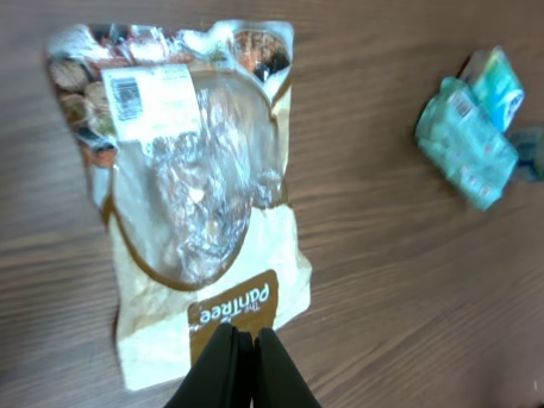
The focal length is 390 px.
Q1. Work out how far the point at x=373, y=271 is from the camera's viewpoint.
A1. 36.3 cm

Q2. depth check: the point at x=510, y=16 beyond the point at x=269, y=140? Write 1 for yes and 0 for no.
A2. 1

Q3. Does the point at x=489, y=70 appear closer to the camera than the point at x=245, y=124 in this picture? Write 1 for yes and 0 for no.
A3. 0

